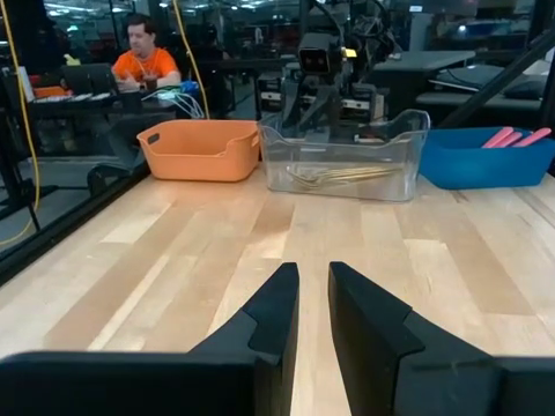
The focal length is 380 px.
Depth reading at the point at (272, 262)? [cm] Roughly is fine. approx. 41cm
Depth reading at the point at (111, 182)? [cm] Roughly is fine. approx. 64cm
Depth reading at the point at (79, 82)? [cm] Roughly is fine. approx. 220cm
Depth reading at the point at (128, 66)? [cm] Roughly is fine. approx. 239cm
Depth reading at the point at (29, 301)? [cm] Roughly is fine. approx. 36cm
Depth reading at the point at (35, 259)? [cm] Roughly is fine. approx. 44cm
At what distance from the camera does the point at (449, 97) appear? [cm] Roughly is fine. approx. 99cm
